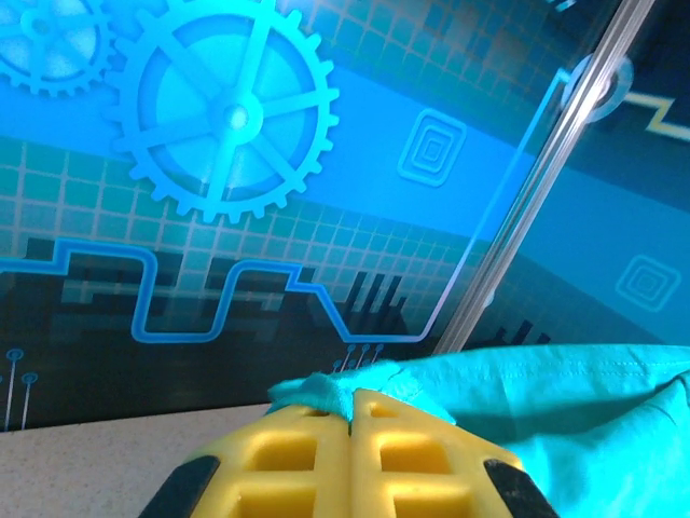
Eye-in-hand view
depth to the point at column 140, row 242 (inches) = 21
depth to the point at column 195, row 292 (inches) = 24
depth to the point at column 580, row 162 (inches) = 31
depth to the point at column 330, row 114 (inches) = 23
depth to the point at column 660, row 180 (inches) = 26
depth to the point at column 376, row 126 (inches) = 25
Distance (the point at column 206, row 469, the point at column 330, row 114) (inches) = 22
